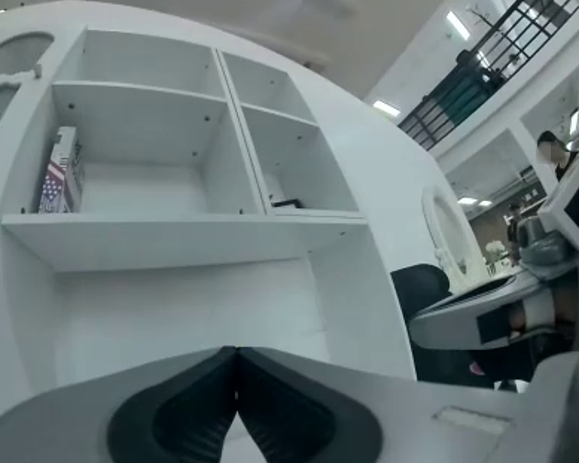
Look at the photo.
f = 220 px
[INFO] point (238, 124) distance from viewpoint: 449 millimetres
[INFO] larger camera distance point (110, 267) or point (277, 140): point (277, 140)
[INFO] point (265, 338) or point (360, 122) nearer camera: point (265, 338)
[INFO] camera range to point (383, 332): 506 millimetres
